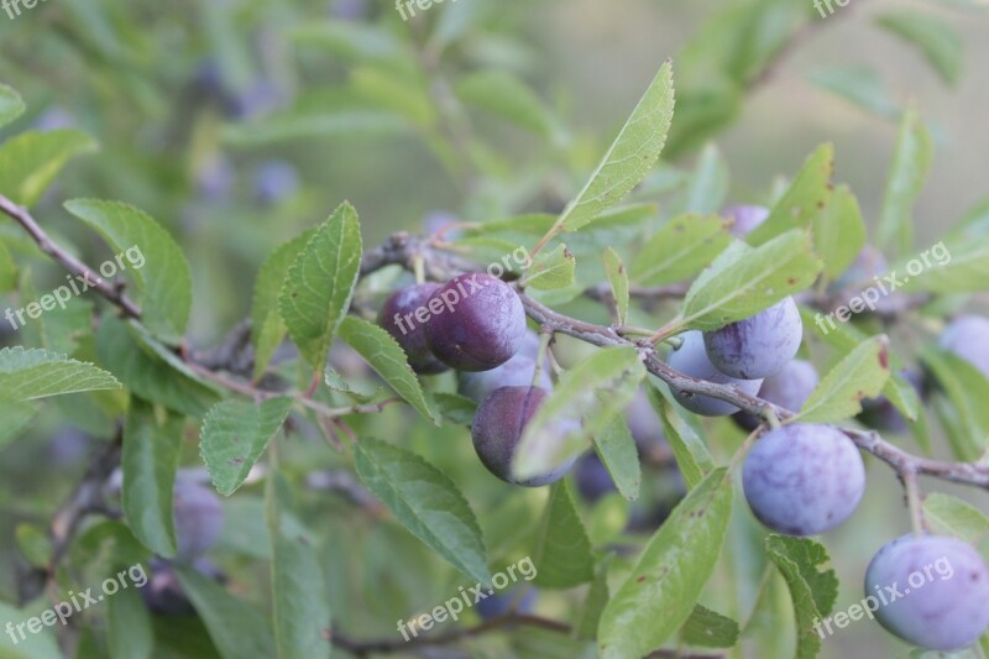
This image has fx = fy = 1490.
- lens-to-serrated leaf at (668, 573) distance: 165 millimeters.
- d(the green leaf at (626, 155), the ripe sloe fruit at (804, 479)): 43 millimeters.
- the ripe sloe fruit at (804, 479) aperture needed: 13 millimeters.
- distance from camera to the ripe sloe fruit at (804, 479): 161 millimeters.
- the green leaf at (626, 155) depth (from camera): 174 millimeters.
